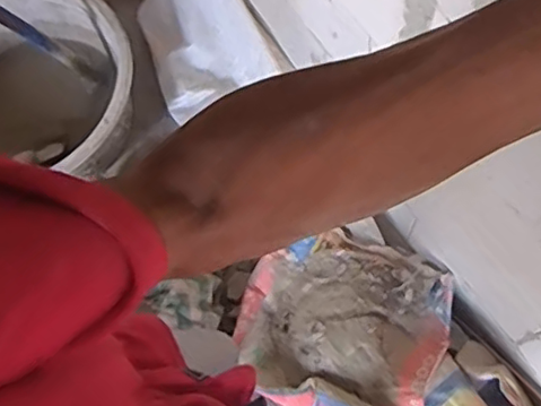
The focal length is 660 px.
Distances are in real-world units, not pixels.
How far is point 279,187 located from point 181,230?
47mm

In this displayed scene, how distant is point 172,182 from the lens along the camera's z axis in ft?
0.981

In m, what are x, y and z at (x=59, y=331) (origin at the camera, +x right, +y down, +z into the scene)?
(-0.080, 0.049, 0.259)

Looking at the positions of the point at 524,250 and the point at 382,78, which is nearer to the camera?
the point at 382,78

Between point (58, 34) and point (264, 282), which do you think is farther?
point (58, 34)

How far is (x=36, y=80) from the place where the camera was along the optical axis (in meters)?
1.775

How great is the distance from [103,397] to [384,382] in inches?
38.89

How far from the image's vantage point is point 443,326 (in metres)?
1.255

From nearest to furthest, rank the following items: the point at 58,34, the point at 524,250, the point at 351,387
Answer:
the point at 524,250
the point at 351,387
the point at 58,34

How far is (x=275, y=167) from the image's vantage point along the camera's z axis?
0.282 meters

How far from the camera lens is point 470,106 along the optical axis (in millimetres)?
249

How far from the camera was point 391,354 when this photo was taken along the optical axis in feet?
4.242

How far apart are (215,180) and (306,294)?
112.6 cm

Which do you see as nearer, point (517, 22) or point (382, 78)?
point (517, 22)

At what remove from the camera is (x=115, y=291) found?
27.1 centimetres

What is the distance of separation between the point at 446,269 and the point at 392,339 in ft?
0.581

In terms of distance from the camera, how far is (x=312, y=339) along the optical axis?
135.9 cm

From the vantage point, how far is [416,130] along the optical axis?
260 mm

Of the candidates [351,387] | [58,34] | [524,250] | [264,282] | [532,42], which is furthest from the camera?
[58,34]

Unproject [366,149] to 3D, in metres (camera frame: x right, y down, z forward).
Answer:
(0.040, -0.022, 0.269)

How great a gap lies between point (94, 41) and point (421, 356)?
1.134m

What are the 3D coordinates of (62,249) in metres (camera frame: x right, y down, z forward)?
(-0.075, 0.017, 0.245)

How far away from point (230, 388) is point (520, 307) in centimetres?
69.7
